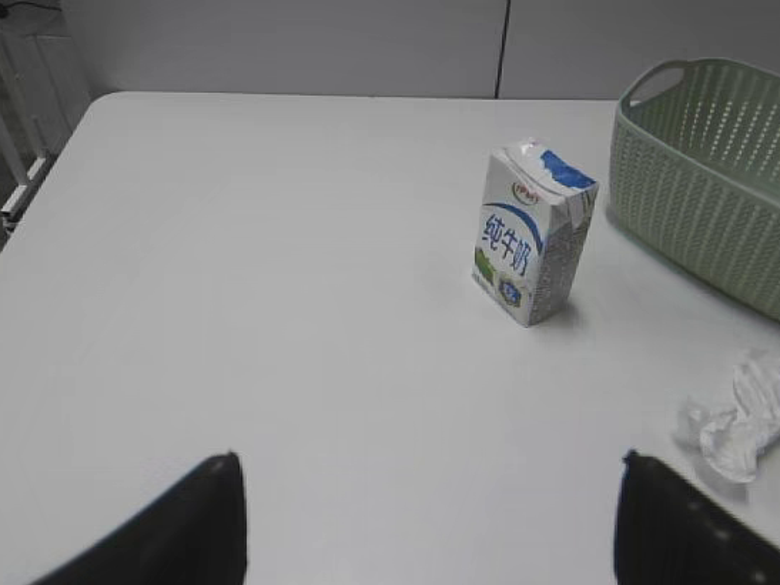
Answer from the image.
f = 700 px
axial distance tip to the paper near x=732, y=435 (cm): 27.2
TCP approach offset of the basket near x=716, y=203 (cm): 37.0
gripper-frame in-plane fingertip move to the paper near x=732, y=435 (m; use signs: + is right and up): [0.185, -0.139]
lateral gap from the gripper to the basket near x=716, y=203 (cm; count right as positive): 19.6
